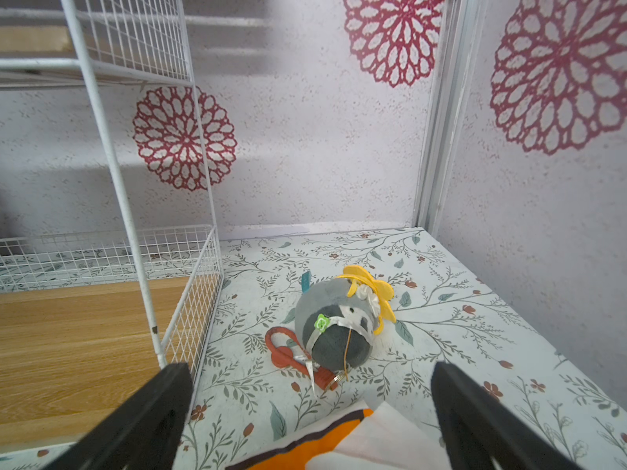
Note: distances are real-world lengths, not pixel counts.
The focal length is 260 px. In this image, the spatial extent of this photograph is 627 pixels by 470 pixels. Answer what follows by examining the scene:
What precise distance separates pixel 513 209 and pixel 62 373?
1.806 ft

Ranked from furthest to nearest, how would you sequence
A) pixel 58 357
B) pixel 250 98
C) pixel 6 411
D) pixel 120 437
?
pixel 250 98
pixel 58 357
pixel 6 411
pixel 120 437

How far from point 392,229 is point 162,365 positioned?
446 mm

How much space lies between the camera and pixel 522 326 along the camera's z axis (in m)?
0.313

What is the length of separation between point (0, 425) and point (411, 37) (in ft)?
2.171

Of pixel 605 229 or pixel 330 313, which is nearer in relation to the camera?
pixel 330 313

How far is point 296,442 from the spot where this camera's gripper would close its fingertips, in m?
0.076

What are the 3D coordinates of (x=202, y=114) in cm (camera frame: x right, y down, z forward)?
(-19.3, -19.5, 45.2)

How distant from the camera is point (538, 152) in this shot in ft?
1.082

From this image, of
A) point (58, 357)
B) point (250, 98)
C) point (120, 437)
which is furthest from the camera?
point (250, 98)

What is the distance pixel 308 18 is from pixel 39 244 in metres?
0.621

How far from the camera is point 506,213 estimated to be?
0.383 m

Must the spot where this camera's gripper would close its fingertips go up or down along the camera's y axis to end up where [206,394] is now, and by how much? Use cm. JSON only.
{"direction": "down", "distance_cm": 8.9}

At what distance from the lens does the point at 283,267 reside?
421 millimetres

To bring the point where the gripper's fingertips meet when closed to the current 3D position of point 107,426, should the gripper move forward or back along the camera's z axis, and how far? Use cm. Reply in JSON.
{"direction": "back", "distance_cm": 3.0}

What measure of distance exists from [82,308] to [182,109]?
32.1 cm

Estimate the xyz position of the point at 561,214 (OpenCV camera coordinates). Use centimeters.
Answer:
(28.4, -2.3, 30.4)

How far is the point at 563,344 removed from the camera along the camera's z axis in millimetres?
313

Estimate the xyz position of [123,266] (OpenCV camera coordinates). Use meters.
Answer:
(-0.315, 0.048, 0.431)

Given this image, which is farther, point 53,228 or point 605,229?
point 53,228

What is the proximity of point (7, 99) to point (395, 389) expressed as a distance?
665mm

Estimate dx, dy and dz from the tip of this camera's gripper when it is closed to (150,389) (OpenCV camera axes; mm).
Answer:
(-49, -5, -16)

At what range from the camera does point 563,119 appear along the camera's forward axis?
0.298 meters

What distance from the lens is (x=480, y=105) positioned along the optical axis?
0.419 meters

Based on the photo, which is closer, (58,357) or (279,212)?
(58,357)

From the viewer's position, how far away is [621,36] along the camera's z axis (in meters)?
0.243

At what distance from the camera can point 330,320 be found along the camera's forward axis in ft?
0.766
